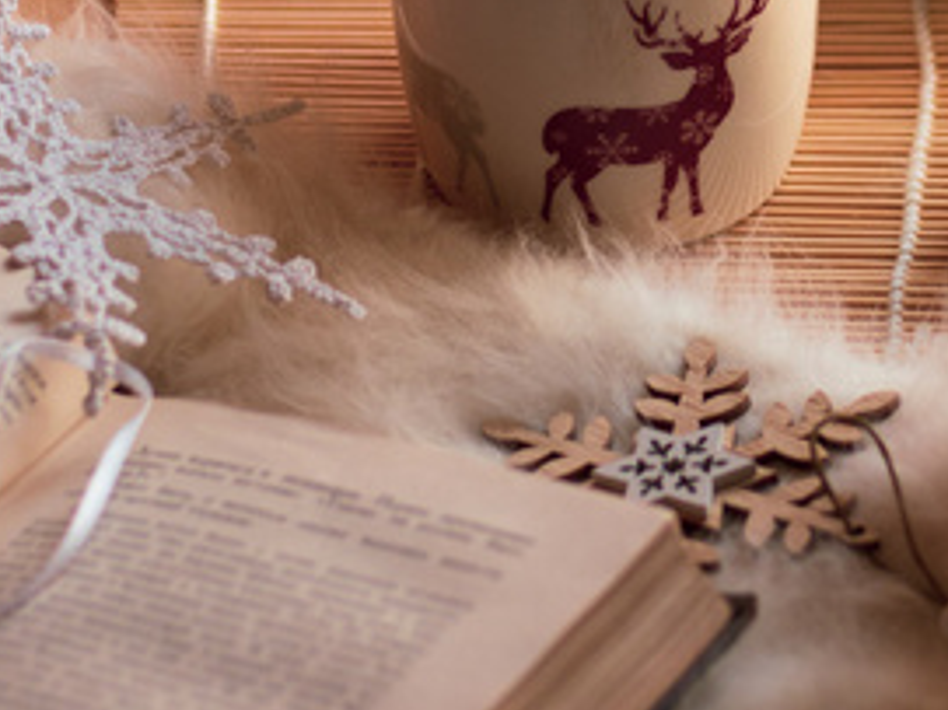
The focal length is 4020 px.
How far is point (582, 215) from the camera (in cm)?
75.7
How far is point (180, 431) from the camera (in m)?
0.690
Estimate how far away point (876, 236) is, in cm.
77.8
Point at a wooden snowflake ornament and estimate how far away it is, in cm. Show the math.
Pixel: (715, 456)
Opposite edges: (484, 431), (869, 438)
Size in the image = √((869 - 484)² + (438 - 431)²) = 385 px
True size ≈ 6.8 cm
Distance from the camera = focal length · true size / size in the image = 4020 · 6.8 / 385 = 71.0 cm
